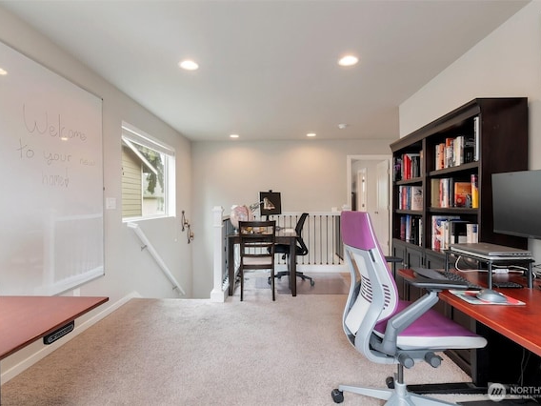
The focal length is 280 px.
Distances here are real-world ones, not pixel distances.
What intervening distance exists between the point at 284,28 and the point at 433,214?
6.53ft

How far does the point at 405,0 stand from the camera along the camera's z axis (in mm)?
1698

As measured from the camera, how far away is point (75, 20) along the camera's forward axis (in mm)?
1910

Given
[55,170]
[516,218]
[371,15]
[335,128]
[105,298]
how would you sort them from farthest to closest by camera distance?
[335,128], [55,170], [371,15], [516,218], [105,298]

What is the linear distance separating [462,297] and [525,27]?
181 cm

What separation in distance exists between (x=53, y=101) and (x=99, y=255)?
1.43 metres

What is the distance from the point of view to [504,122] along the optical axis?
1.75m

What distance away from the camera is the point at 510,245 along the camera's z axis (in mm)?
1776

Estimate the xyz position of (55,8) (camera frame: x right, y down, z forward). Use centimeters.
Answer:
(-138, -125, 180)

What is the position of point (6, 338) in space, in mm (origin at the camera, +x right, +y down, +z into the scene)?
(-854, 439, 902)

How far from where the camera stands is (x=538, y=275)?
1.61 meters

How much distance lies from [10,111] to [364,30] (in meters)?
2.49

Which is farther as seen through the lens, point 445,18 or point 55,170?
point 55,170

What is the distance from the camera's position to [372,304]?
1.34 metres

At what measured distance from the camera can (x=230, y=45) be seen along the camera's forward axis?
7.14 ft

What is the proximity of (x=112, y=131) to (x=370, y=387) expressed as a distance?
3.31m

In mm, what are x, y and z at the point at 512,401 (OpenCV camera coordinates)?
(1412, 1157, 1626)

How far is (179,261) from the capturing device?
5.03m

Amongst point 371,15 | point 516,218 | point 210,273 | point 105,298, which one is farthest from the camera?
point 210,273

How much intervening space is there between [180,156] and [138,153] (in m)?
1.24

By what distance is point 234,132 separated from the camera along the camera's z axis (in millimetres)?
4989

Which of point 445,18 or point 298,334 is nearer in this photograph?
point 445,18

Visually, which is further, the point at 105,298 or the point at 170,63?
the point at 170,63
